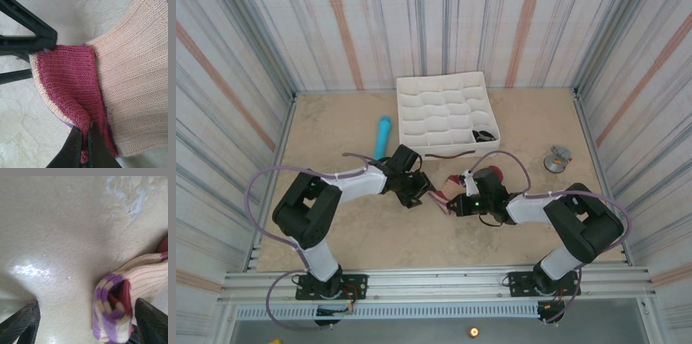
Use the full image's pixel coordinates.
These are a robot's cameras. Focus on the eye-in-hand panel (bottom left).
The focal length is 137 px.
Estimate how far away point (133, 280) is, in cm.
13.0
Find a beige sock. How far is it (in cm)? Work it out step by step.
Position in the image: (145, 277)
Endpoints: (95, 337), (165, 238)
Apparent size = √((165 − 95)² + (337 − 238)²) = 121 px
Physical size ≈ 13.1 cm
Distance = focal length × physical size / apparent size = 137 × 13.1 / 121 = 14.8 cm
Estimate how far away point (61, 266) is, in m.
0.09
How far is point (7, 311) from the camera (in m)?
0.09
